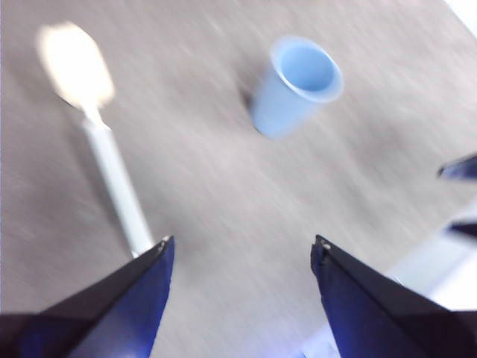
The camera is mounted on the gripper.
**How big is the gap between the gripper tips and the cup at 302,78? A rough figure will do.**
35 cm

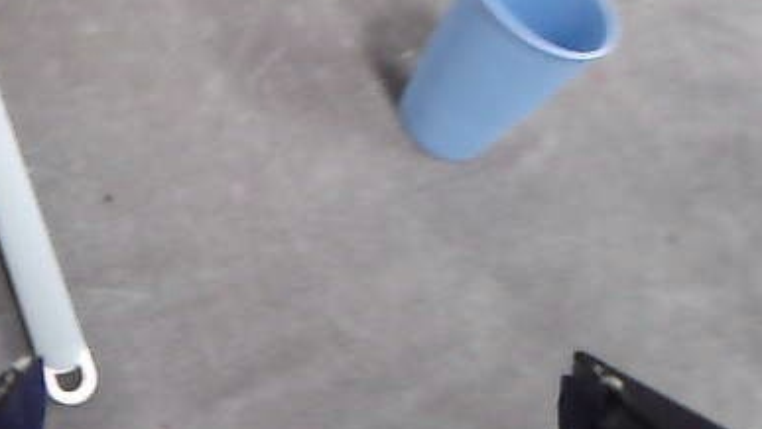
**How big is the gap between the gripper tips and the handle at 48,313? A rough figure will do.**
24 cm

